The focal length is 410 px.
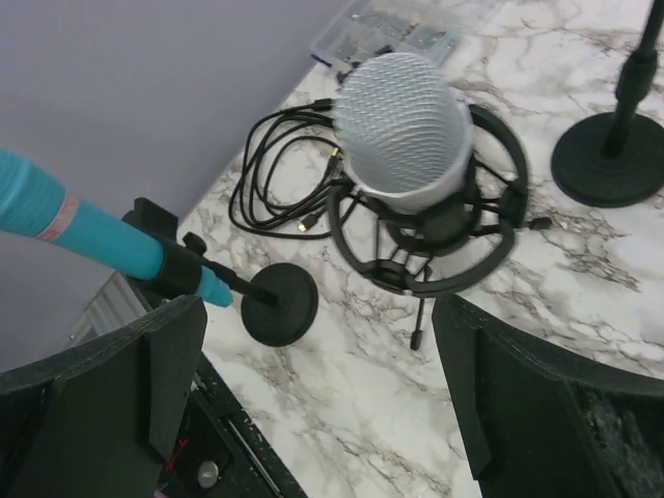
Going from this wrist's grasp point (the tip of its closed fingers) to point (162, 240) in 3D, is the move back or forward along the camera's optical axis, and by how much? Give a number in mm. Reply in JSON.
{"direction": "forward", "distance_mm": 168}

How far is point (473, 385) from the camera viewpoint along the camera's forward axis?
10.8 cm

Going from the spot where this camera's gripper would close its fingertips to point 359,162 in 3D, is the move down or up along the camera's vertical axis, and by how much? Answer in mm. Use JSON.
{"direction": "up", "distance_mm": 52}

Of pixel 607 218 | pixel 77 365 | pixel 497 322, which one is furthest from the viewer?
pixel 607 218

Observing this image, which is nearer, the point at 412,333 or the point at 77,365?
the point at 77,365

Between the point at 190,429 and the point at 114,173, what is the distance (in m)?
0.376

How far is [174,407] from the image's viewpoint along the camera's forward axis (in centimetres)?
12.0

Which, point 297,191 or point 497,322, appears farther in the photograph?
point 297,191

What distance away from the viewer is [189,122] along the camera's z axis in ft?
2.063

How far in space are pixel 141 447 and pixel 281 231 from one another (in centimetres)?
48.2

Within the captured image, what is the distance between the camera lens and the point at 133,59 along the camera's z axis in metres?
0.531

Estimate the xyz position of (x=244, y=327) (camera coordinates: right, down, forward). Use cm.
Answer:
(-12.0, 10.1, 54.0)

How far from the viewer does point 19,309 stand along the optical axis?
1.998 feet

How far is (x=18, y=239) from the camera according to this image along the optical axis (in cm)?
55.5

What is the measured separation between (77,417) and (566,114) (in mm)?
538

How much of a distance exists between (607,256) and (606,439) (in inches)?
16.33

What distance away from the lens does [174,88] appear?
586mm

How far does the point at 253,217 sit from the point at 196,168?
17.0 cm

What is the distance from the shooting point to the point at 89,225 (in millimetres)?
264

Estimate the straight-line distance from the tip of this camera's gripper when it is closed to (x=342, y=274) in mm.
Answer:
364

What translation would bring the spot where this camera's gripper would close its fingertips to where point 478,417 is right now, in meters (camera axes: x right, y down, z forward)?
(0.044, 0.024, -0.044)

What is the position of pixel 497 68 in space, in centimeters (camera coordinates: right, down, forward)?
(21.2, -23.7, 52.6)

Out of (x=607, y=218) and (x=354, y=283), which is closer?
(x=607, y=218)

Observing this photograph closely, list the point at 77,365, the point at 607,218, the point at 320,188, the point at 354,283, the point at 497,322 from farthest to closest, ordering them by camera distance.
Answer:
the point at 320,188 → the point at 354,283 → the point at 607,218 → the point at 497,322 → the point at 77,365

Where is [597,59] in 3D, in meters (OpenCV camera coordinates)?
(0.310, -0.226, 0.475)

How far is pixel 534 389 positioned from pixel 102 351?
0.092m

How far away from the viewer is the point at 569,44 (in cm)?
49.7
